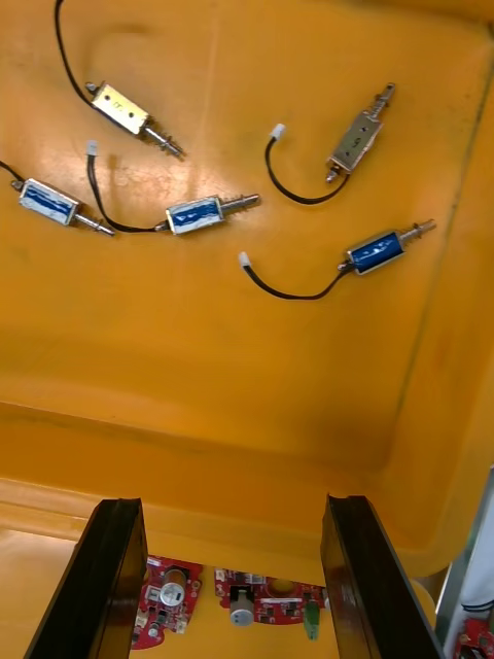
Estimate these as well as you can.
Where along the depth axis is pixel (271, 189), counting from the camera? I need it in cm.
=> 23.3 cm
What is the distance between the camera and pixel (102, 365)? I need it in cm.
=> 25.7 cm
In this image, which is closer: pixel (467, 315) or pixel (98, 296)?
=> pixel (467, 315)
